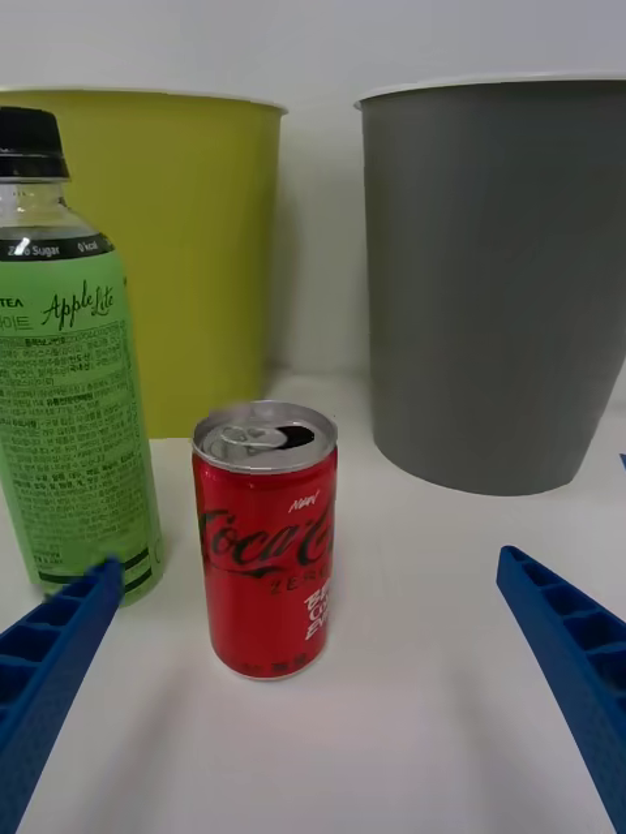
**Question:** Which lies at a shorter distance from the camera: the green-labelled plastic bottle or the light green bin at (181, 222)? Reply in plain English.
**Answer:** Going with the green-labelled plastic bottle.

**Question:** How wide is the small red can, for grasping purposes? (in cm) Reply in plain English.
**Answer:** Best guess: 4.9 cm.

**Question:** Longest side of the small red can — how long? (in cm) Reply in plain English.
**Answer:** 11.3 cm, roughly.

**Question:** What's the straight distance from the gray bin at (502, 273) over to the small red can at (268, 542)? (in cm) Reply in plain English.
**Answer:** Around 19.3 cm.

